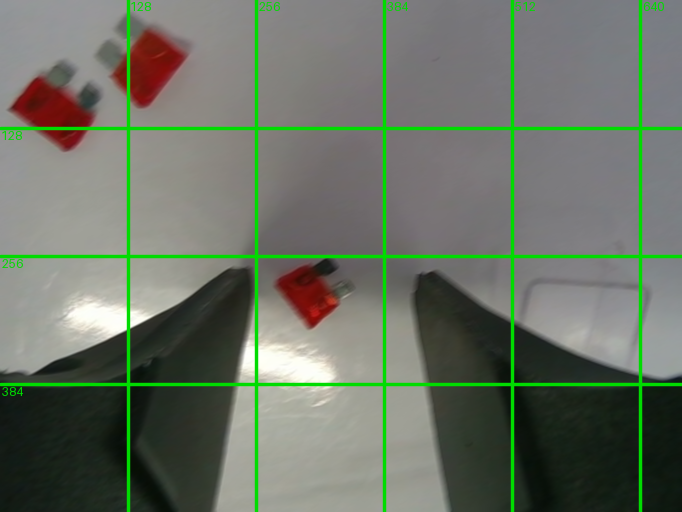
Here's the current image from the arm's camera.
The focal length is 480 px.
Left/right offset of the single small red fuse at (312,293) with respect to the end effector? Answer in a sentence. I'd say 0.4 cm to the left.
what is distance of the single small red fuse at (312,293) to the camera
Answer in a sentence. Its depth is about 15.1 cm.
